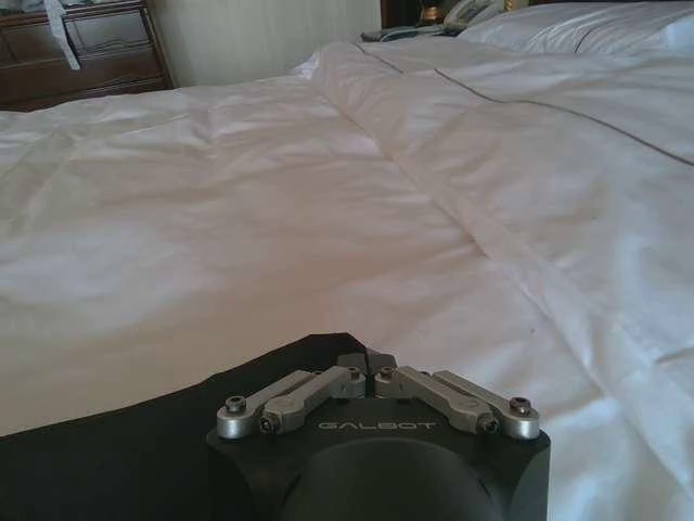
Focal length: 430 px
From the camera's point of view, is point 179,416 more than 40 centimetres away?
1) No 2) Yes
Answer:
1
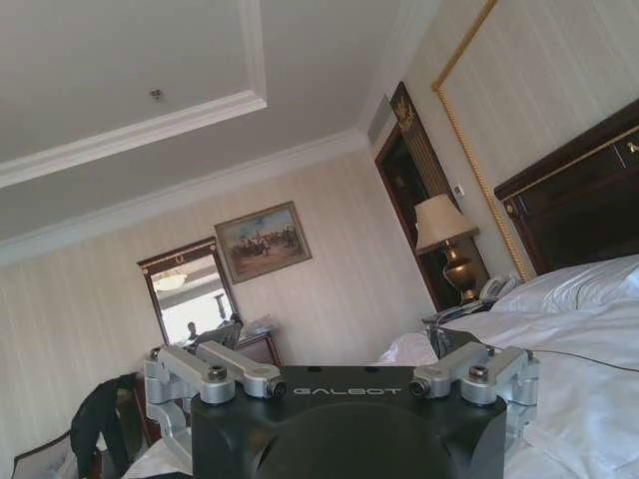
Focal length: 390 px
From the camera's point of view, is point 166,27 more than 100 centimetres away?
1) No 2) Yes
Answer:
2
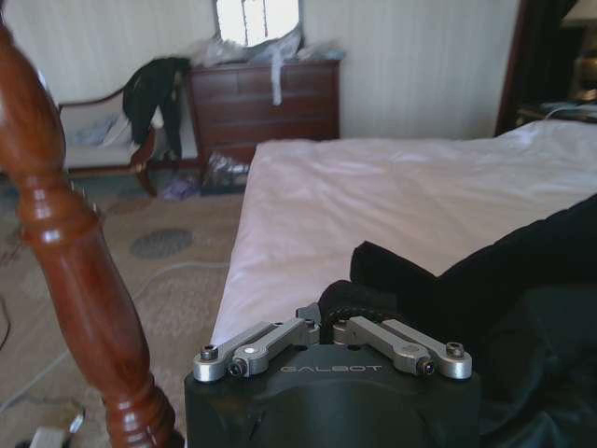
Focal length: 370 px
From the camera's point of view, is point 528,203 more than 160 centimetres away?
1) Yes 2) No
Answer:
2
